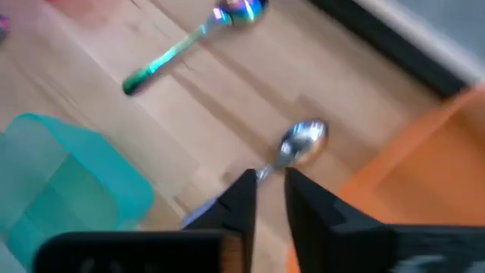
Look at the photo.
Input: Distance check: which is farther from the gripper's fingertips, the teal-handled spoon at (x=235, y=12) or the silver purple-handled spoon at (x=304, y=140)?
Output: teal-handled spoon
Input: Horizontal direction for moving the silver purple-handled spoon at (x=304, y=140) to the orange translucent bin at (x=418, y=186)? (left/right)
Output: right
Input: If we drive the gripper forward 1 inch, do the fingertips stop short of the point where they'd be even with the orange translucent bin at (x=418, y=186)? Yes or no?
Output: yes
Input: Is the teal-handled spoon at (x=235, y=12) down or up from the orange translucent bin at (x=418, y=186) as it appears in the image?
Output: up
